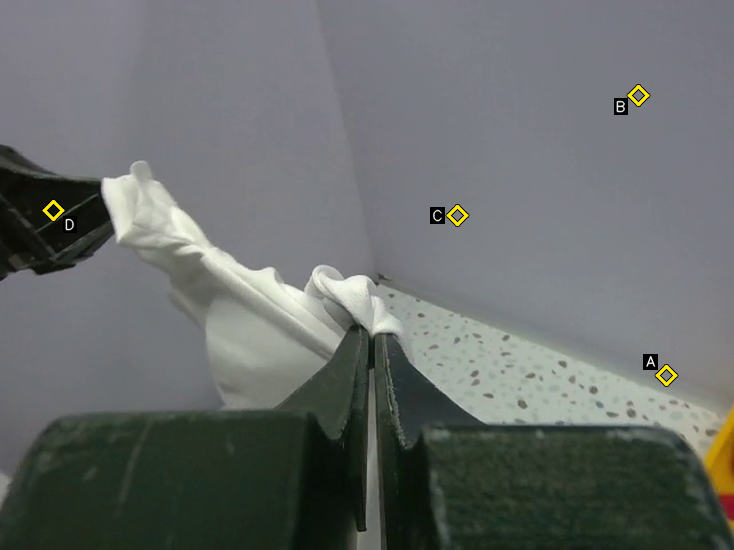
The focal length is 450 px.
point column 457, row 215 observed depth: 94.1 cm
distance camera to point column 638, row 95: 59.9 cm
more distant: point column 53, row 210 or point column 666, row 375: point column 666, row 375
